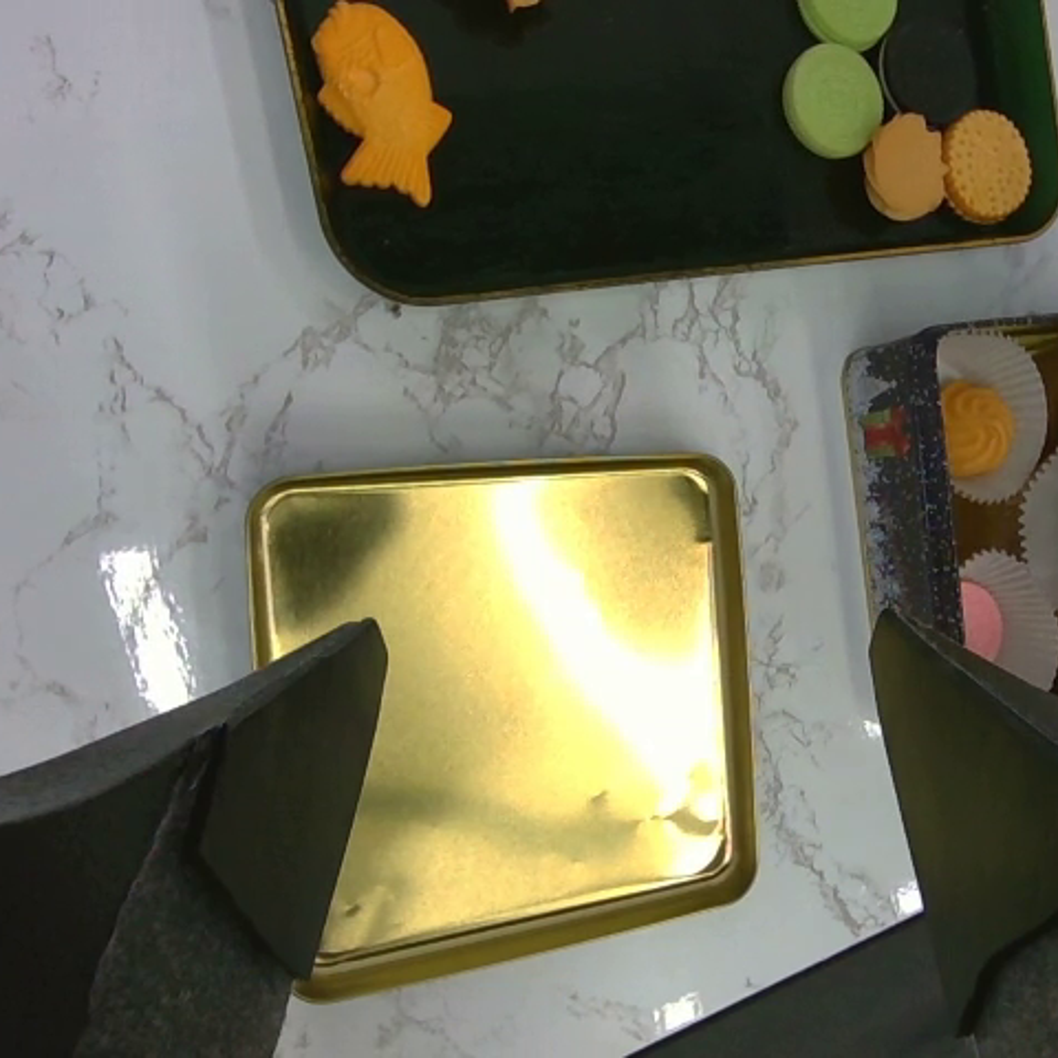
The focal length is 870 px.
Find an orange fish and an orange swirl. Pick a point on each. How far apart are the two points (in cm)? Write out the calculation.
Orange fish: pixel (378, 93), depth ≈ 27.6 cm
Orange swirl: pixel (979, 424), depth ≈ 36.3 cm
Difference in the image plane ≈ 24.8 cm
Depth difference = 36.3 - 27.6 = 8.7 cm
Straight-line distance = sqrt(difference in the image plane^2 + depth difference^2) = sqrt(24.8^2 + 8.7^2) = 26.3 cm
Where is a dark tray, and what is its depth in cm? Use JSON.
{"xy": [616, 148], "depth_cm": 32.1}
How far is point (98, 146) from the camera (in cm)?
26.4
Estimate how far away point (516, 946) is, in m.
0.307
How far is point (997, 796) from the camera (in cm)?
9.7
